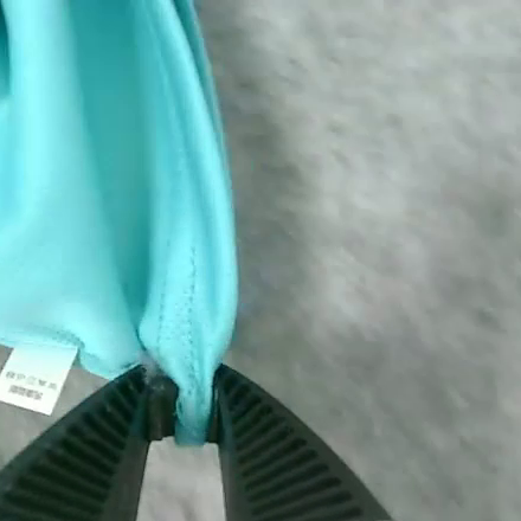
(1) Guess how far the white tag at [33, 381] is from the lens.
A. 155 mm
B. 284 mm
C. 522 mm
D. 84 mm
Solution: A
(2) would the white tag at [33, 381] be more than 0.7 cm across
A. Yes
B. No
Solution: A
